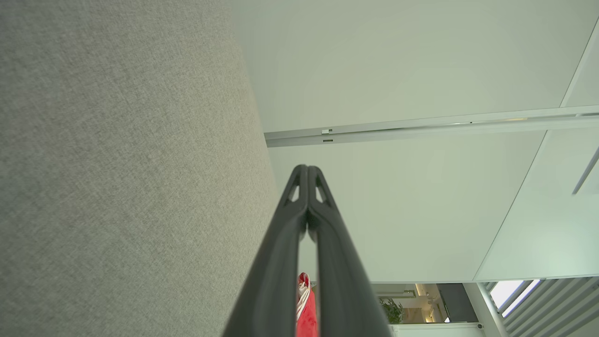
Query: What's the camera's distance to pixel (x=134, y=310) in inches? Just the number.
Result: 5.9
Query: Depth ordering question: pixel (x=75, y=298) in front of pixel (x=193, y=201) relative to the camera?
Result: yes
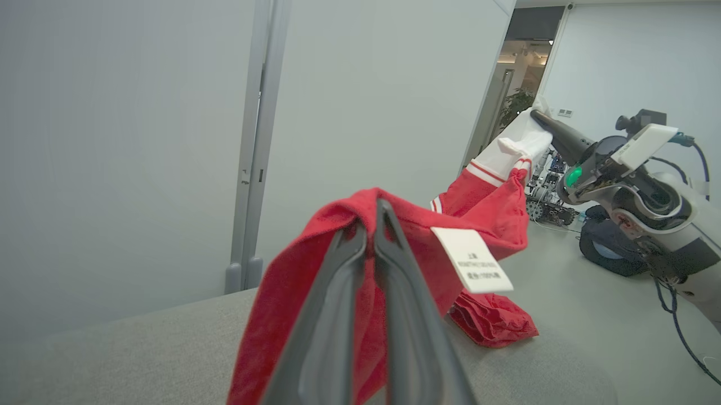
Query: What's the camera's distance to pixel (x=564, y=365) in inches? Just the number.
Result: 17.2
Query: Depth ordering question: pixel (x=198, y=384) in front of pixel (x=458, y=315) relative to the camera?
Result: yes
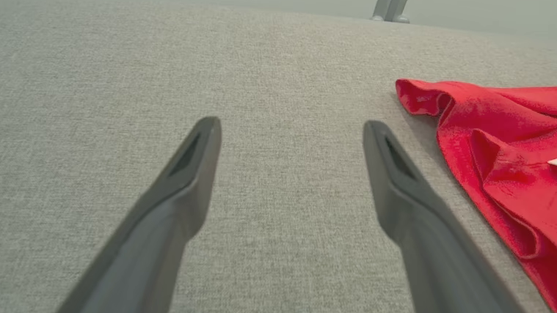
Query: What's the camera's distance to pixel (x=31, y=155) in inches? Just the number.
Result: 7.9
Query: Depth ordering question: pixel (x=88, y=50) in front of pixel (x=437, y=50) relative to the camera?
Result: yes
